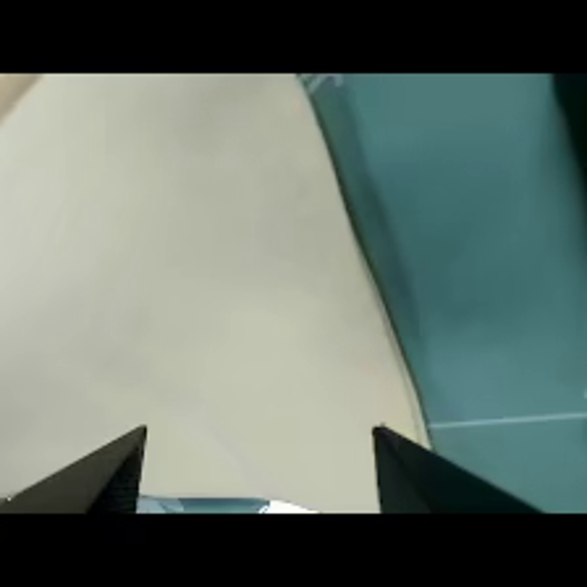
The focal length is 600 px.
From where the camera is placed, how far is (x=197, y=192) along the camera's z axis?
24.2cm

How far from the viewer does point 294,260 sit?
0.737 feet

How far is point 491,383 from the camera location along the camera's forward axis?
0.195 meters

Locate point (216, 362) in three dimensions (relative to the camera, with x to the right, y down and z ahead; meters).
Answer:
(-0.017, 0.017, 0.271)

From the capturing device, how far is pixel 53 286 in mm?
326

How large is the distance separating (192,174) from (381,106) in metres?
0.085

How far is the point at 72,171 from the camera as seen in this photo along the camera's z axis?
0.931 ft

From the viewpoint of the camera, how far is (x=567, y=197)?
162mm

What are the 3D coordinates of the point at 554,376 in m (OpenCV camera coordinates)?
(0.090, 0.015, 0.182)

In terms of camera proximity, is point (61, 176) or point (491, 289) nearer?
point (491, 289)

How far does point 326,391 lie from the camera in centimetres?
23.9

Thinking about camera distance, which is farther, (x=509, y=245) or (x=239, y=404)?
(x=239, y=404)

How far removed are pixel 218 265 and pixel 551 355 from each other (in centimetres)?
12.9

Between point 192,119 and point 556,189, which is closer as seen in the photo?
point 556,189

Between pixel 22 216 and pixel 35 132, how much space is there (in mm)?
49

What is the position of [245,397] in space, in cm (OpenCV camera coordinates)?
(-0.4, 3.2, 26.8)

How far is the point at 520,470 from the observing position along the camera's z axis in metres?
0.201

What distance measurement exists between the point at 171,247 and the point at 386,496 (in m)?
0.140

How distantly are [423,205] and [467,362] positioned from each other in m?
0.054

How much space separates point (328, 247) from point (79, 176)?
0.135m

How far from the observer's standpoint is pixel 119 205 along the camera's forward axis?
273 millimetres
